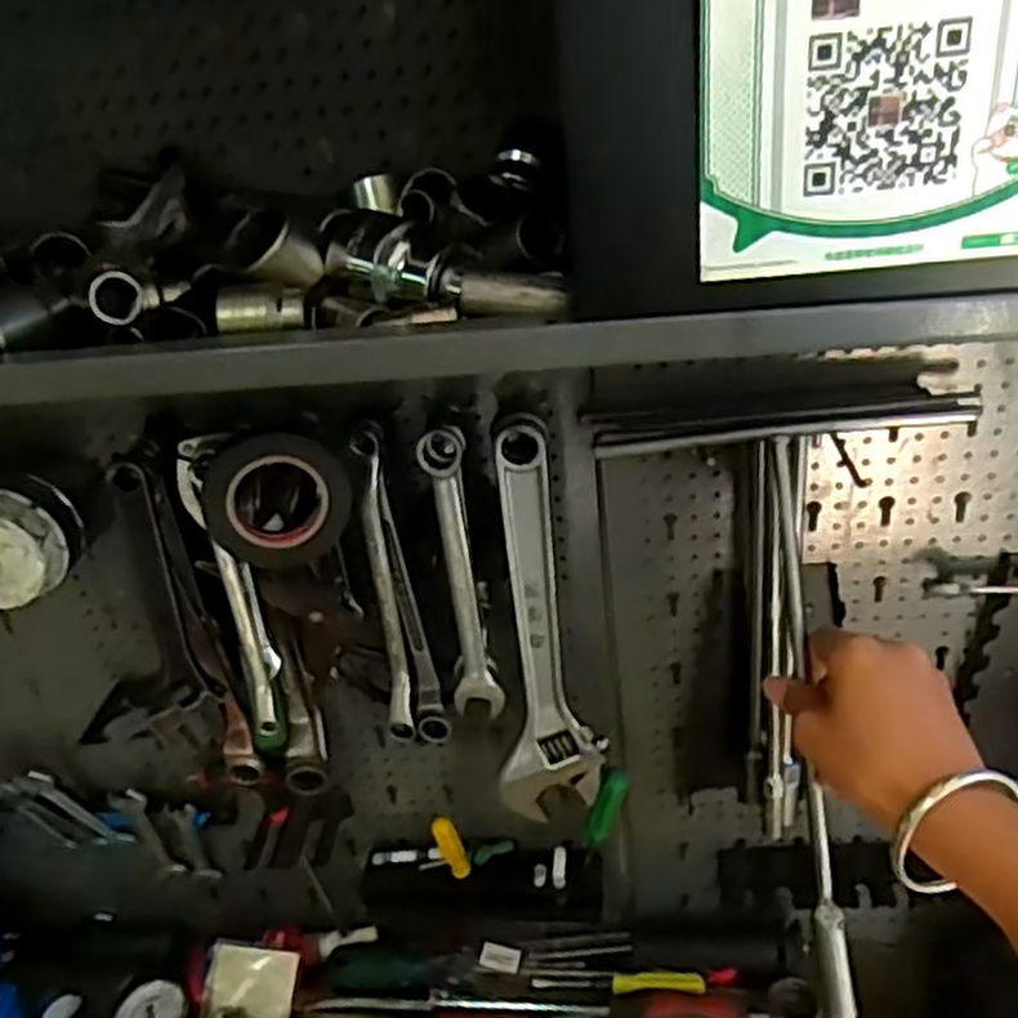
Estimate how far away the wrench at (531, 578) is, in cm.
60.0
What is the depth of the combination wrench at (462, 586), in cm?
58.2
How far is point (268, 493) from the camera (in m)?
0.517
